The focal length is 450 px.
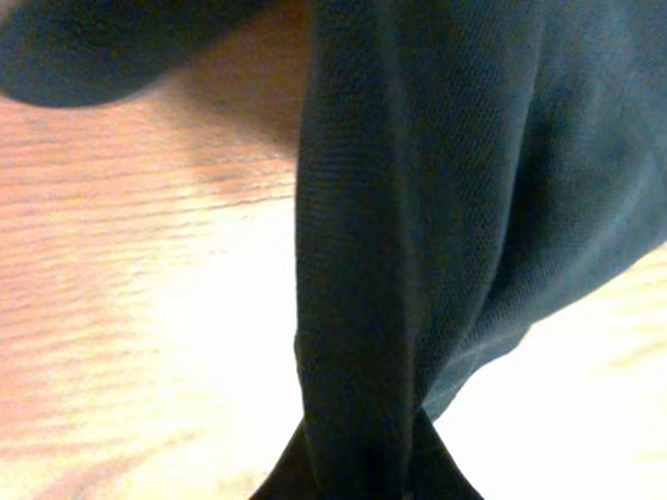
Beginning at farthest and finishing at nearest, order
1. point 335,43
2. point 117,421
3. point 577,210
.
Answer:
point 117,421 > point 577,210 > point 335,43

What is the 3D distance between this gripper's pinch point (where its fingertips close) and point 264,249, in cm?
8.2

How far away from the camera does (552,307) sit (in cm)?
17.6

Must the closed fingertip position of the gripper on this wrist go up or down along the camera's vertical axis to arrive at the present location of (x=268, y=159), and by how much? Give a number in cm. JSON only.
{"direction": "up", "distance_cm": 6.4}

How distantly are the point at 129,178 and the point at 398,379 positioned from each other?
0.361 feet

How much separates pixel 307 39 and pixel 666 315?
0.187m

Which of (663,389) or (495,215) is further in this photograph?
(663,389)

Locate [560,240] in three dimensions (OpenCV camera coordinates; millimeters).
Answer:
(84, -3, 162)

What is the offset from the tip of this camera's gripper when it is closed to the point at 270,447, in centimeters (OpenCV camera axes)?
(-3.2, 5.0, 9.7)

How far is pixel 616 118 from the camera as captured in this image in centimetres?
15.8

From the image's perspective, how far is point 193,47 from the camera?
13.9cm

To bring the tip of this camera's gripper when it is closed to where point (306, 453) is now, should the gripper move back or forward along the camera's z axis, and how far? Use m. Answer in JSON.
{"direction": "back", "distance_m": 0.029}

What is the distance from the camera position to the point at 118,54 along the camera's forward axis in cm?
13.7

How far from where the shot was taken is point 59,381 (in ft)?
0.571

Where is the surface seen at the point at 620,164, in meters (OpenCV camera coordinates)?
(0.108, -0.032, 0.161)

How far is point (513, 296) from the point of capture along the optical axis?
6.49 inches

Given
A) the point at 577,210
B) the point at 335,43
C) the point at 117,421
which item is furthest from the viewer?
the point at 117,421

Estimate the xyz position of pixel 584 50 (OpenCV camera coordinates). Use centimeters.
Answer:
(8.6, -6.9, 14.8)

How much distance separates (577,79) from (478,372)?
12.1 cm

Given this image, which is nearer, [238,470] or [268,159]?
[268,159]

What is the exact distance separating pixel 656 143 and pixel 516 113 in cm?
6.3

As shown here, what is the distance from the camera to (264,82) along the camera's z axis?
144 mm

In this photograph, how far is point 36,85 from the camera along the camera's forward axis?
0.459ft

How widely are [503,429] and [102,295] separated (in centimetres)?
17.6

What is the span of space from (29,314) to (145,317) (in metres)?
0.038

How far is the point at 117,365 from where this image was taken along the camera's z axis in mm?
174

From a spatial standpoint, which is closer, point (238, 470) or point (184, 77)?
point (184, 77)
